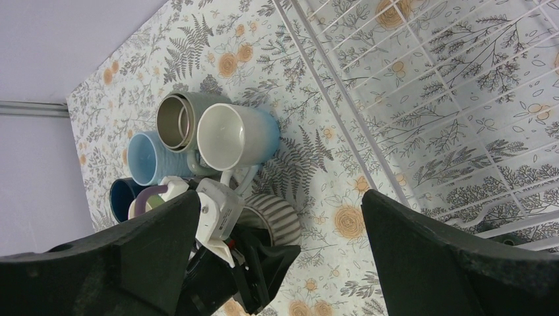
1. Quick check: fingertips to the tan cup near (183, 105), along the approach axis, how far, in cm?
25.3 cm
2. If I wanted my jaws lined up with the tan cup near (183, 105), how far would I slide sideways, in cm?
left by 14.6 cm
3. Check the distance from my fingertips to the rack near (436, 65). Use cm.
26.4 cm
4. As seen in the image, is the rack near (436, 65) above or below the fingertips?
above
